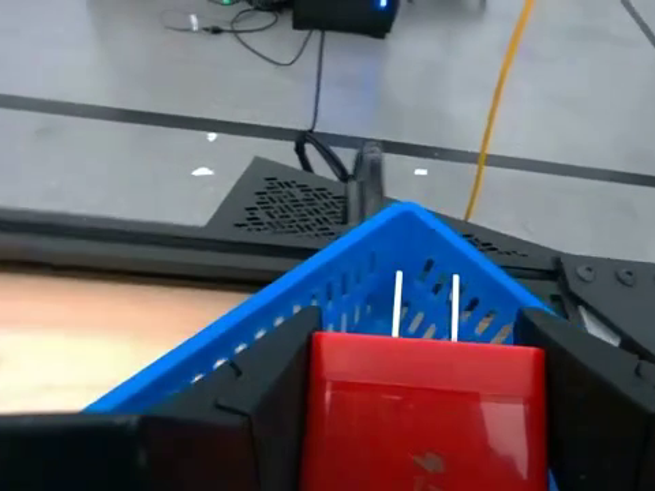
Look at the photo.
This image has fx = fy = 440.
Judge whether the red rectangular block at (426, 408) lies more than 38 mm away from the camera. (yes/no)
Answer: yes
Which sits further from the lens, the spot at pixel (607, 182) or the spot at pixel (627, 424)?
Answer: Of the two, the spot at pixel (627, 424) and the spot at pixel (607, 182), the farther is the spot at pixel (607, 182).
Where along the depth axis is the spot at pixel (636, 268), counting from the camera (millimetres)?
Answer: The camera sees the spot at pixel (636, 268) at a depth of 190 mm.
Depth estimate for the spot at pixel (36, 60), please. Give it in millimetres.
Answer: The depth of the spot at pixel (36, 60) is 1608 mm.
